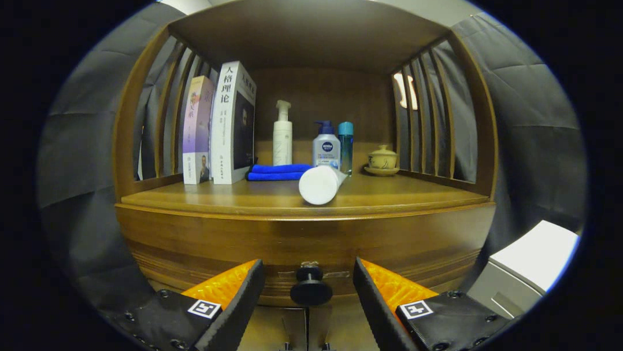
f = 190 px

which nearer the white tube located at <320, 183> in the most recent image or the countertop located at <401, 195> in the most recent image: the white tube
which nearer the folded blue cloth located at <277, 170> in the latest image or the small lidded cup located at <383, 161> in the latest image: the folded blue cloth
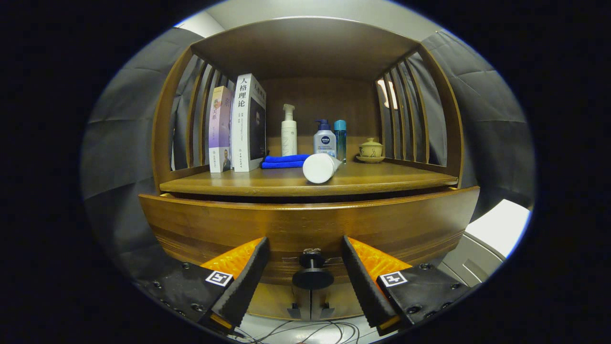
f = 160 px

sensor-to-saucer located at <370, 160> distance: 42cm
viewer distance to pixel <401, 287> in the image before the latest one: 9cm
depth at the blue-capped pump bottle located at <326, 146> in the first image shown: 40cm
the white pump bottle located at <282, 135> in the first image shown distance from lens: 40cm
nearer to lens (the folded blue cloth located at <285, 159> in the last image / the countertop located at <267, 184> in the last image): the countertop
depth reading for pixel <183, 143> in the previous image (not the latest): 28cm
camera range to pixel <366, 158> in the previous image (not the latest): 53cm
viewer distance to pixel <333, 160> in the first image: 40cm
